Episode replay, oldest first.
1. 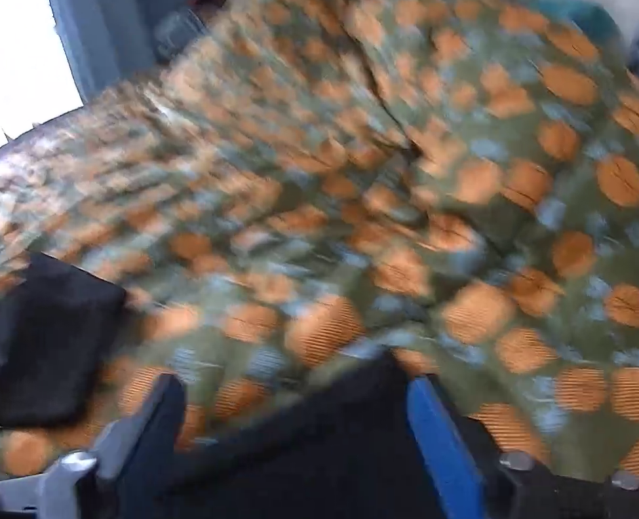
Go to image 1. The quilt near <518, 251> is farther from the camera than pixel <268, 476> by 80 mm.
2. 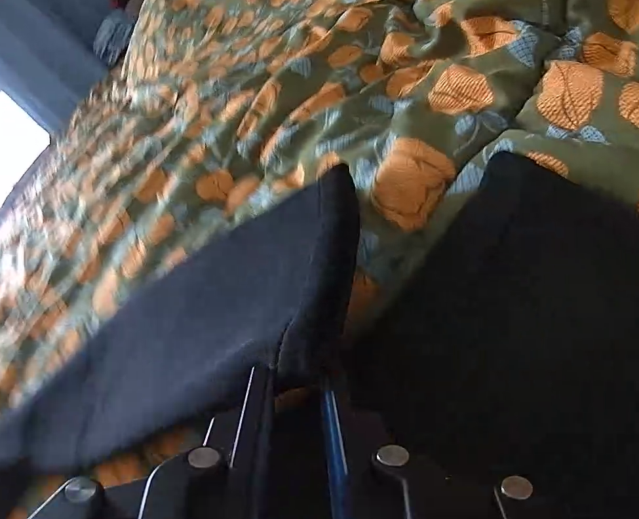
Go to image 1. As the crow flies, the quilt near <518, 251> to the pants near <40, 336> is 373 mm.
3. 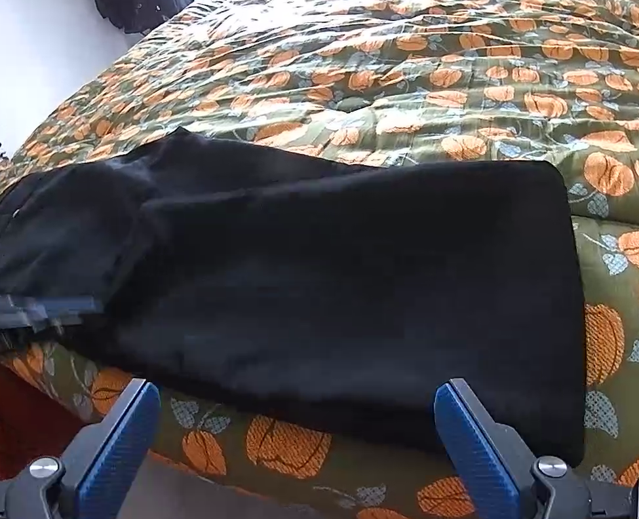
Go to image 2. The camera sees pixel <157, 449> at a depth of 168 mm.
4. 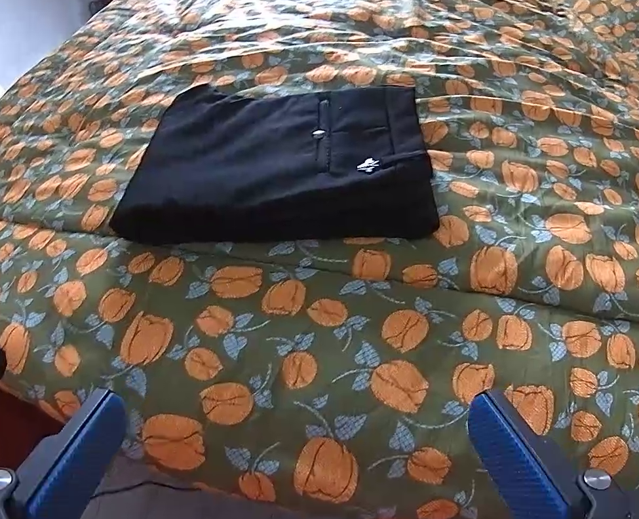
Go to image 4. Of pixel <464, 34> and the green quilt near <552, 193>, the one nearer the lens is the green quilt near <552, 193>.
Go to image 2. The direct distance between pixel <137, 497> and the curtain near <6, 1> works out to 2293 mm.
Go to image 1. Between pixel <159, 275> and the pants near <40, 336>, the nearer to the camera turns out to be the pants near <40, 336>.
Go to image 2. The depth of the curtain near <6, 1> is 1203 mm.
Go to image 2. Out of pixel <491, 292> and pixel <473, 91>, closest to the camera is pixel <491, 292>.
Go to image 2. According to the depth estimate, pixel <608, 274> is 97 mm from the camera.
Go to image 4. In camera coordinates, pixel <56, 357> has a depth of 294 mm.
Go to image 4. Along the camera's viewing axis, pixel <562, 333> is 289 mm out.
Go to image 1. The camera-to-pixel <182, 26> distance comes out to 1772 mm.
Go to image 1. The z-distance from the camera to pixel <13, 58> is 1620 mm.
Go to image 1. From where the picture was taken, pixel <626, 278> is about 174 mm away.
